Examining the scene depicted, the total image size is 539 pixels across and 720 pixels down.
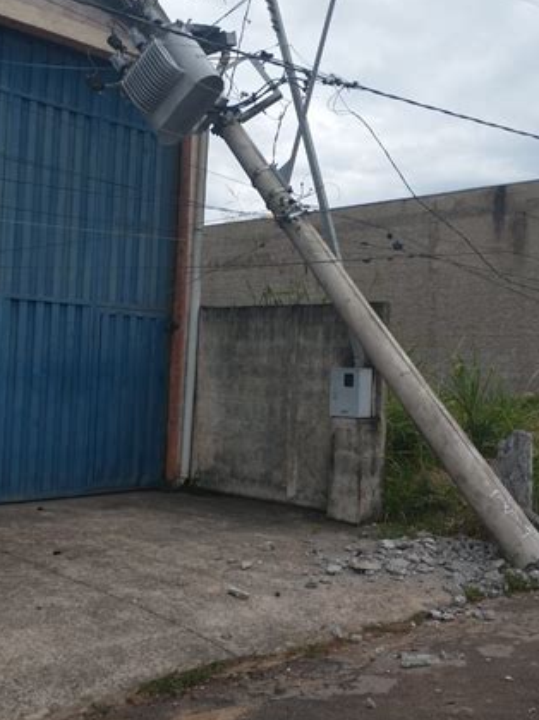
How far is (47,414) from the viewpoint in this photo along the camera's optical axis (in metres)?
10.6

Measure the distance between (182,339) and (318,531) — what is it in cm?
348

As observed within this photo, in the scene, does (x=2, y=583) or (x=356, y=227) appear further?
(x=356, y=227)

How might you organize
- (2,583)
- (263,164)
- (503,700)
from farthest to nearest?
(263,164) → (2,583) → (503,700)

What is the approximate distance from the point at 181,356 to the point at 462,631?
5.83 metres

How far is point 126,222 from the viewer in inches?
447

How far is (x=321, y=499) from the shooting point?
33.6 ft

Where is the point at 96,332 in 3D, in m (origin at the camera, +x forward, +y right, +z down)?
(11.10, -1.95, -0.31)

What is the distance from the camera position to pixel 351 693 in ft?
17.8

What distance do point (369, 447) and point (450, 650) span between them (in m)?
3.47

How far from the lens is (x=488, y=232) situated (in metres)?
22.0

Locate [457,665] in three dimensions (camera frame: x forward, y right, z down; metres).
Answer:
(6.00, 1.16, 1.89)

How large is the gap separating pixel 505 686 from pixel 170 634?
80.2 inches

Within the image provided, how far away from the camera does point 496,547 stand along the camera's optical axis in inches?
335

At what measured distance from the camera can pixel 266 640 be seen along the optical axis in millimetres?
6215

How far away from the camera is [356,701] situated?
208 inches

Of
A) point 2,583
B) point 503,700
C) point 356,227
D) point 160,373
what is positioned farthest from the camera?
point 356,227

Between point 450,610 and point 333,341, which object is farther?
point 333,341

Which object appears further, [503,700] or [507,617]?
[507,617]

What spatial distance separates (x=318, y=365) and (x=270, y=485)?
150 cm

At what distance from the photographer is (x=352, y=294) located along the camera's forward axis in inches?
369

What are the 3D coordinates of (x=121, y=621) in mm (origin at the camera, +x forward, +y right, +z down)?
(6226, -935, 1647)

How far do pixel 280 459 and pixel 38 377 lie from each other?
9.05 ft
